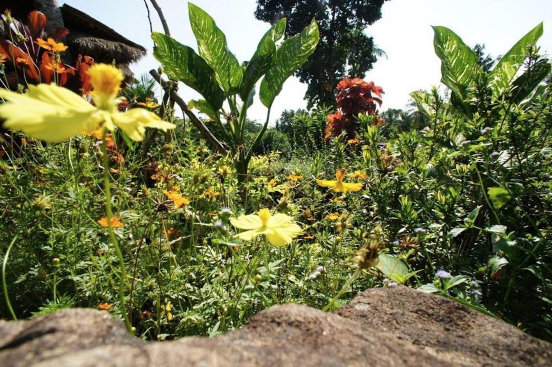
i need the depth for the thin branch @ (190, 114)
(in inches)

About 65.2 in.

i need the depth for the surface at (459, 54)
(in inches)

About 63.7 in.

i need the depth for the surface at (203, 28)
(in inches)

About 82.0 in.

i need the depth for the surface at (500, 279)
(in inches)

About 40.7 in.

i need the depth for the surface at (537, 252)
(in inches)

About 39.4 in.

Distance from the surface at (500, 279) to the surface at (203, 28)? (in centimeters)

177.8 cm

